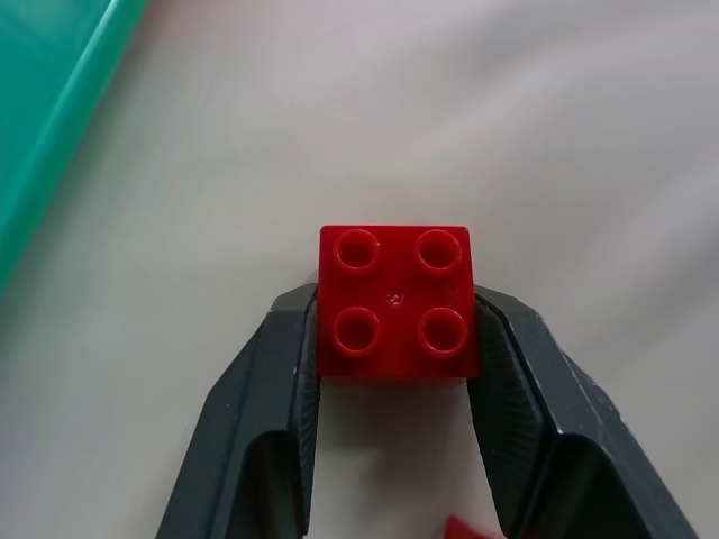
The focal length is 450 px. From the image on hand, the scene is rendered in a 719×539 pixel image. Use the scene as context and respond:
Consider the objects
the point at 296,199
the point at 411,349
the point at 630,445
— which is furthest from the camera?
the point at 296,199

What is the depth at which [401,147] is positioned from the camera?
0.441 feet

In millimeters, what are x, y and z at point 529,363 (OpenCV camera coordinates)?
(26, 14, 67)

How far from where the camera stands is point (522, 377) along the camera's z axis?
0.067 m

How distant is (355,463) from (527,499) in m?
0.043

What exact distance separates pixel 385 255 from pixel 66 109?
0.096 meters

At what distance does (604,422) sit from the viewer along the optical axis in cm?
6.1

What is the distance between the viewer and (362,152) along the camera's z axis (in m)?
0.134

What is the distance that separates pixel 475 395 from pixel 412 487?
0.027m

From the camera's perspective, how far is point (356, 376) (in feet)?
0.282

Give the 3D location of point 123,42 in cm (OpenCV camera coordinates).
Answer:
(-7.1, -6.9, 13.2)

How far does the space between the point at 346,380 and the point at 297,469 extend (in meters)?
0.027

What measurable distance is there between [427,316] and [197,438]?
0.045m

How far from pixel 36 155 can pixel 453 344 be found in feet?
0.367

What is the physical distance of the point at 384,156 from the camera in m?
0.133

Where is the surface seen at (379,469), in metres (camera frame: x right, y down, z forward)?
(0.004, 0.044, 0.098)

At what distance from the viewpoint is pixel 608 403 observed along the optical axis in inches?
2.49

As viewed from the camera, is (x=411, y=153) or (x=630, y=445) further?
(x=411, y=153)

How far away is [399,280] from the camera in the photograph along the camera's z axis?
9.1 cm

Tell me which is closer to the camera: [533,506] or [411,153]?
[533,506]

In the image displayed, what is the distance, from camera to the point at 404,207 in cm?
12.4

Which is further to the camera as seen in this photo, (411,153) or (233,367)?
(411,153)

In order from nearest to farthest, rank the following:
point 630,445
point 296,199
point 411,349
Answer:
1. point 630,445
2. point 411,349
3. point 296,199
